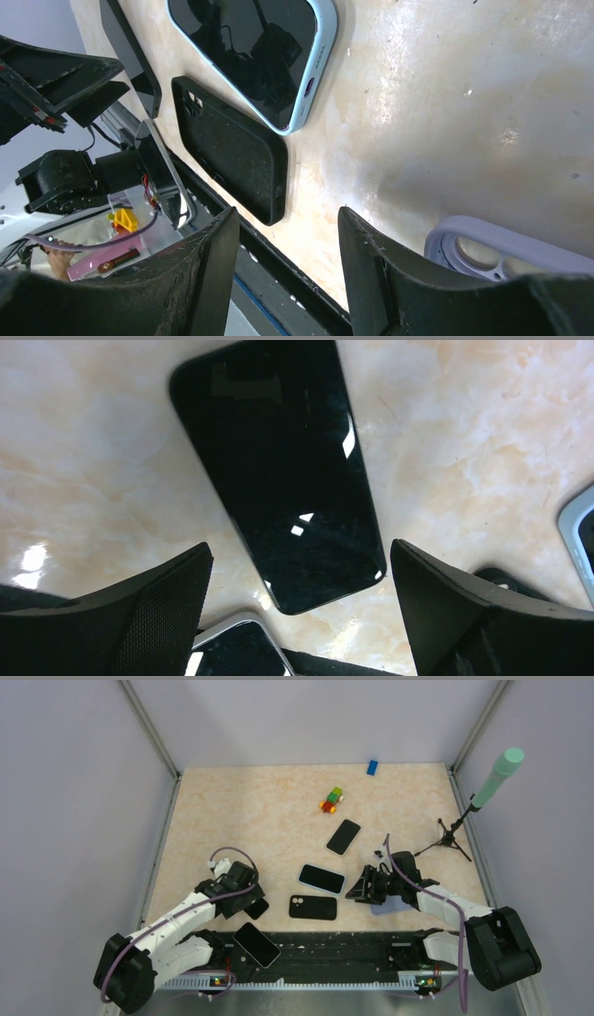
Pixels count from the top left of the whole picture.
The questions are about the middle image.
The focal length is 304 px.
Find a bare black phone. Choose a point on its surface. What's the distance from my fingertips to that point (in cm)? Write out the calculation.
Where the fingertips would meet: at (302, 547), depth ~ 14.9 cm
Bare black phone: at (280, 473), depth ~ 14.5 cm
Ahead = object depth - fingertip depth = 14.5 - 14.9 = -0.4 cm
Right of the fingertips ~ -1.0 cm
Down from the fingertips ~ -3.6 cm
Distance = sqrt(ahead**2 + right**2 + down**2) = sqrt((-0.4)**2 + (-1.0)**2 + (-3.6)**2) = 3.8 cm
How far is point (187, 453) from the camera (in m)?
0.139
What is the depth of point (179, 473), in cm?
14.2
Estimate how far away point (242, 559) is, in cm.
16.8
